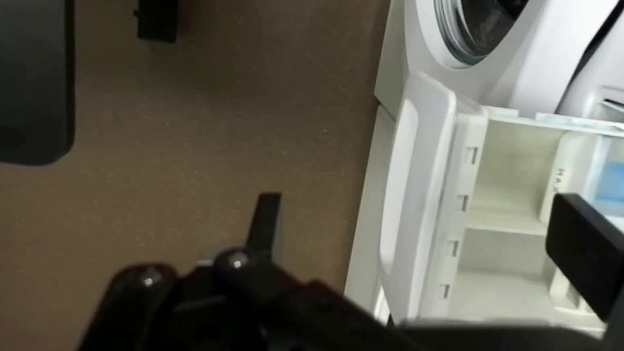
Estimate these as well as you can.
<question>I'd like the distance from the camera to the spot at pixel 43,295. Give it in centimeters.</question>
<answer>122.3</answer>
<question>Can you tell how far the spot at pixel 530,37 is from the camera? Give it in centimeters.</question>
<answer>32.4</answer>
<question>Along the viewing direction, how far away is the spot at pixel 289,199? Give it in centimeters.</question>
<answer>119.3</answer>
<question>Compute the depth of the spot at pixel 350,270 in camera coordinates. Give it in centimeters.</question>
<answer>123.9</answer>
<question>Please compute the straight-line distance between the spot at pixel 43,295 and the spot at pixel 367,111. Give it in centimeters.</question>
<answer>89.9</answer>
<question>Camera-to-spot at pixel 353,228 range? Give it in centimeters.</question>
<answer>123.1</answer>
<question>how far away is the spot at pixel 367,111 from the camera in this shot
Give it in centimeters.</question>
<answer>113.3</answer>
